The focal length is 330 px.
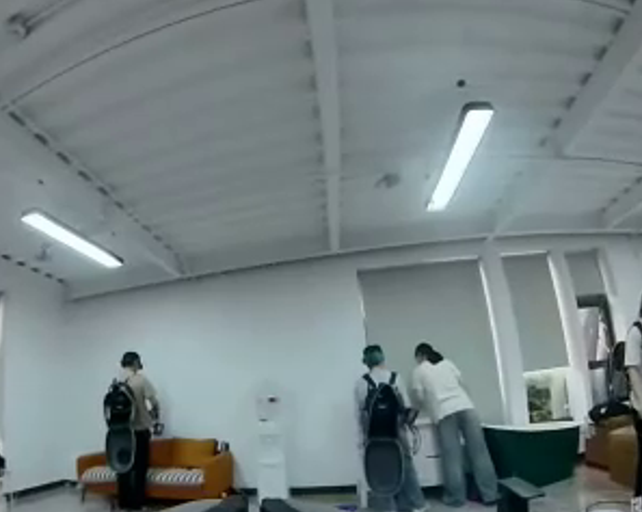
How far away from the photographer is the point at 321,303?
3.632 m

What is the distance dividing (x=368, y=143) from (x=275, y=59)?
977mm

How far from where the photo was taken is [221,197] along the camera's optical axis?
9.136ft

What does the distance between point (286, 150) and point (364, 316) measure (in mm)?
1995

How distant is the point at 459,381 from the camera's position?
2.635 metres

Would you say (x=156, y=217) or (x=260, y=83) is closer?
(x=260, y=83)

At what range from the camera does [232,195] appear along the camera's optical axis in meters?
2.800

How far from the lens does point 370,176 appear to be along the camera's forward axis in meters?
2.860

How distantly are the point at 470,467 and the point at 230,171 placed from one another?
3.161 meters

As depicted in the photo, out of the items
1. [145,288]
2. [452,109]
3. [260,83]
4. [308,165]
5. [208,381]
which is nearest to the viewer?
[260,83]

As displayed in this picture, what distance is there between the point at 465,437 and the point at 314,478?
62.01 inches

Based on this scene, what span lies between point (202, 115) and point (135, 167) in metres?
0.697

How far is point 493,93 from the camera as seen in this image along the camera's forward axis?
7.008 ft

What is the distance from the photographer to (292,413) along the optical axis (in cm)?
313.7

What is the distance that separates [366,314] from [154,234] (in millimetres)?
2425

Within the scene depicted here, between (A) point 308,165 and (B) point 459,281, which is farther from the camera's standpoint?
(B) point 459,281

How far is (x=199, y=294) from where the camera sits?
3.682 metres

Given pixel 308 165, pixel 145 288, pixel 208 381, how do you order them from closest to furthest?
pixel 308 165 → pixel 208 381 → pixel 145 288

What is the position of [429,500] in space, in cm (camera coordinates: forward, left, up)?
(246.3, -110.5, -215.6)

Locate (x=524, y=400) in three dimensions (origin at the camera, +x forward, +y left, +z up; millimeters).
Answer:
(3117, -2258, -1422)

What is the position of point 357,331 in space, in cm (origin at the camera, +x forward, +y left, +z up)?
(350.7, -41.3, -80.5)

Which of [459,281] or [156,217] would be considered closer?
[156,217]

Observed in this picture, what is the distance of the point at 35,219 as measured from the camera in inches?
72.92
